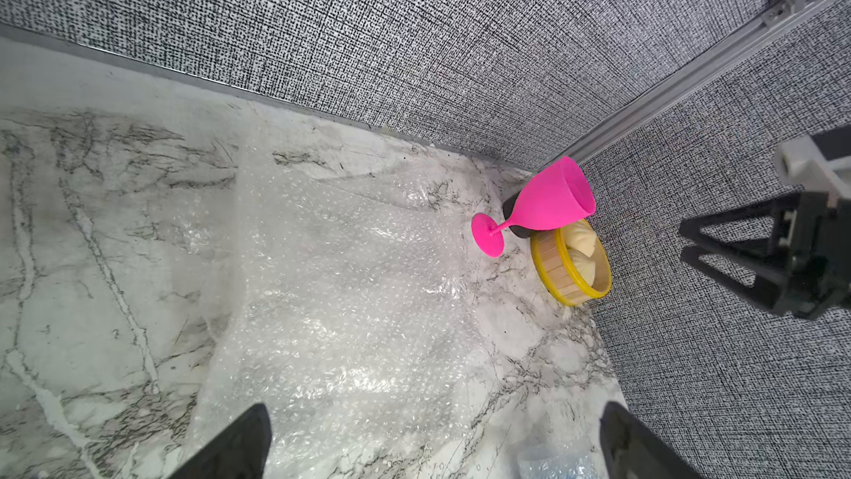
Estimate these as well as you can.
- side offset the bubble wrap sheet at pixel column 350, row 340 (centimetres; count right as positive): -8.0
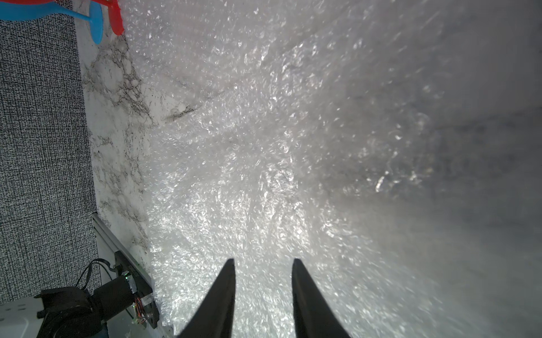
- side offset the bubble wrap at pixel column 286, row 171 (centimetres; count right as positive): +1.8
